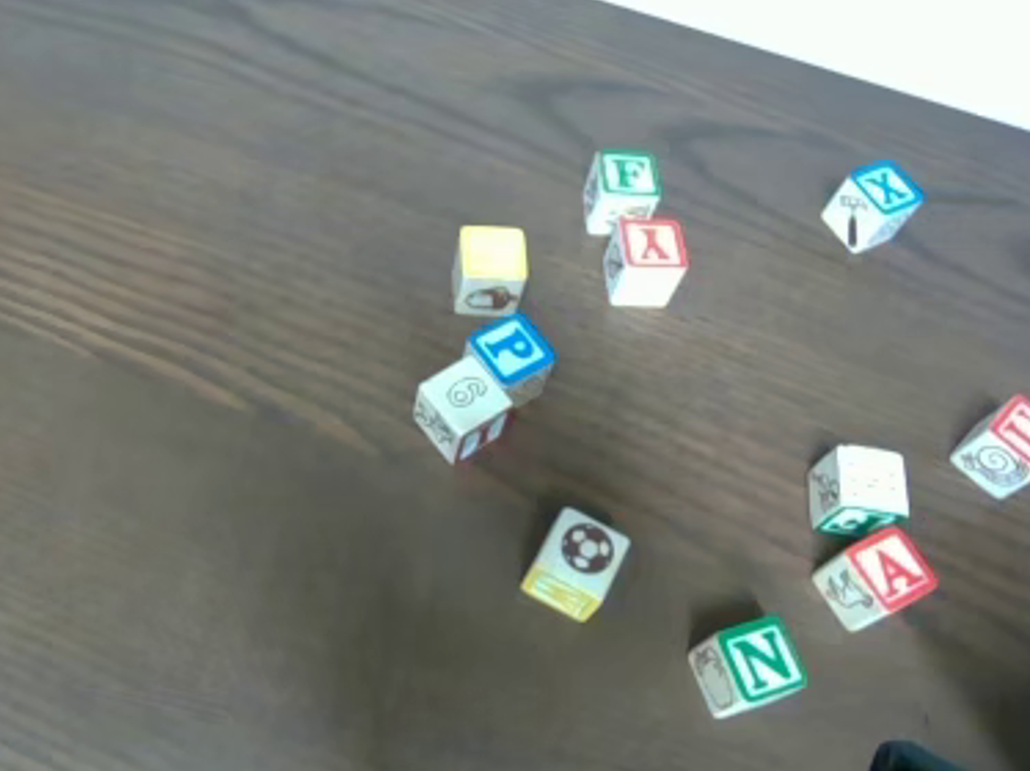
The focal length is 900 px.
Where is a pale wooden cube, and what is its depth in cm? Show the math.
Position in the image: (579, 560)
Edge pixels: (556, 606), (596, 524)
Apparent size = √((596 - 556)² + (606 - 524)²) = 91 px
Physical size ≈ 3.7 cm
Depth = focal length × physical size / apparent size = 900 × 3.7 / 91 = 36.6 cm
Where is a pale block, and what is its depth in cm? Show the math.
Position in the image: (621, 188)
Edge pixels: (585, 192), (659, 192)
Apparent size = 659 - 585 = 74 px
Physical size ≈ 3.7 cm
Depth = focal length × physical size / apparent size = 900 × 3.7 / 74 = 45.0 cm
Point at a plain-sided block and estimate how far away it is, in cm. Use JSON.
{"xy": [855, 477], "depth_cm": 38.2}
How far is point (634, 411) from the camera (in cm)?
42.3
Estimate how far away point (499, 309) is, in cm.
43.3
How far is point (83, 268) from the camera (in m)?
0.430
